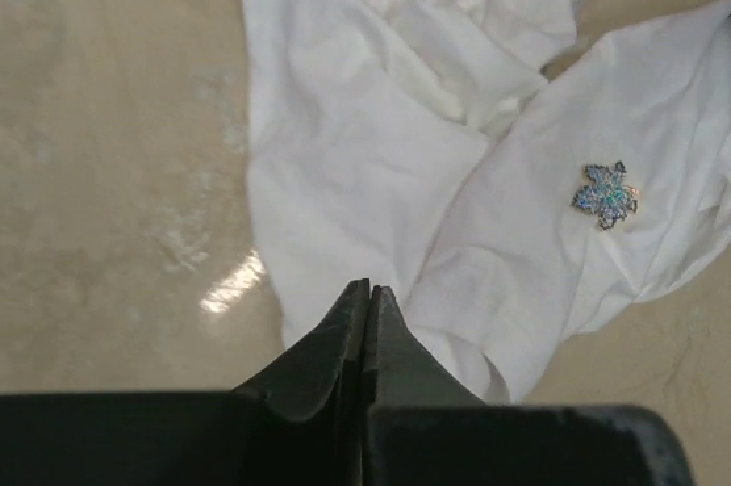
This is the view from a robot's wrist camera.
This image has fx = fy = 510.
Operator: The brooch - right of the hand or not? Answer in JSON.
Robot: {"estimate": true}
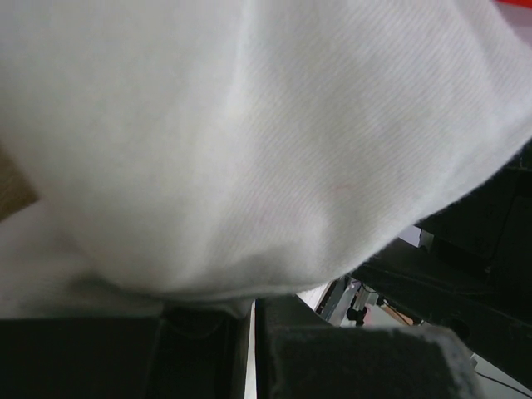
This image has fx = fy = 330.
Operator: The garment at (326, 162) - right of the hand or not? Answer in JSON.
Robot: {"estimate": true}
